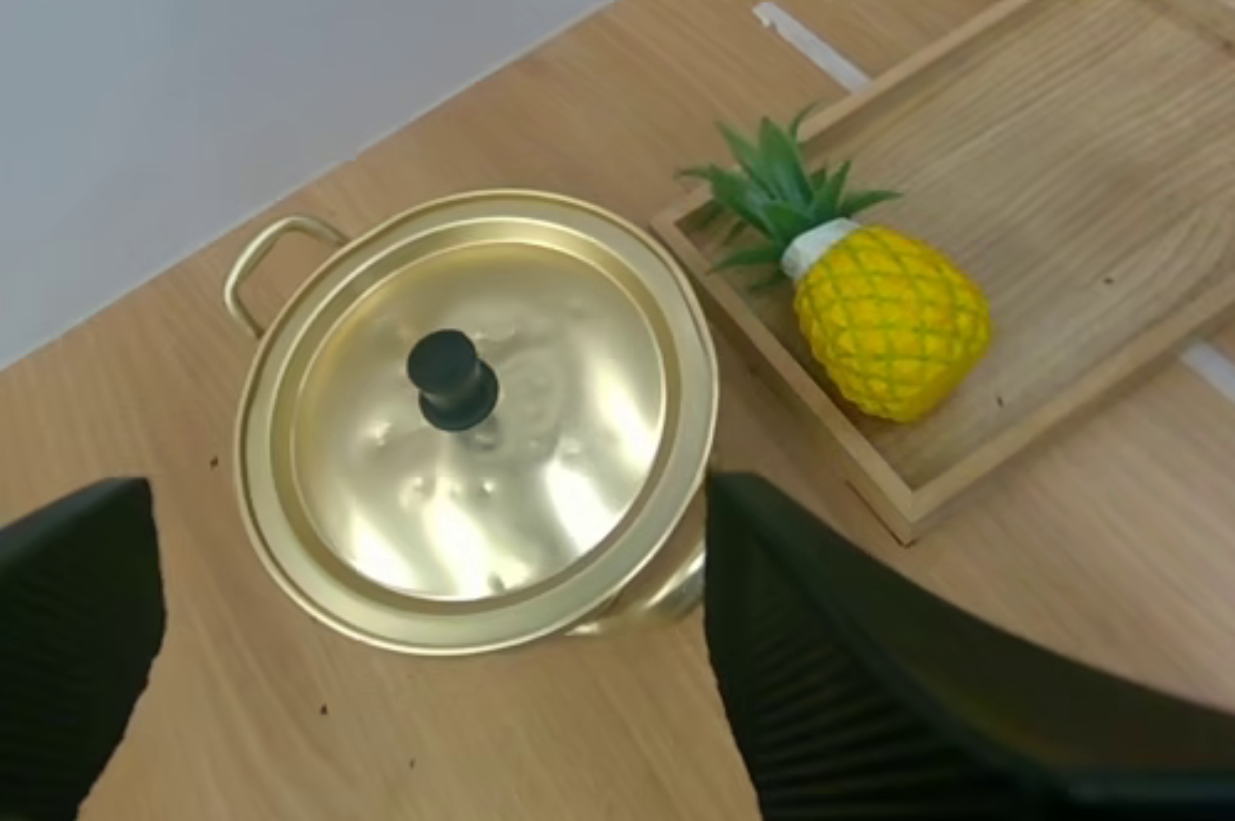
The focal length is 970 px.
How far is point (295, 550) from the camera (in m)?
0.31
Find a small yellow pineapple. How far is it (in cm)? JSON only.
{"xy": [892, 317], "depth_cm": 31.8}
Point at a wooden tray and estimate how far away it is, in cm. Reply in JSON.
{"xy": [1095, 144], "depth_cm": 39.8}
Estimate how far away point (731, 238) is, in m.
0.41
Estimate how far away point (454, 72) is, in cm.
50.0
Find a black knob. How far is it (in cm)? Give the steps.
Pixel: (456, 384)
Edges: (435, 332), (471, 427)
Size in pixels = sqrt((471 - 435)^2 + (427 - 332)^2) = 102 px
Actual size: about 3.4 cm
Distance from the camera = focal length * actual size / size in pixels = 970 * 3.4 / 102 = 32.3 cm
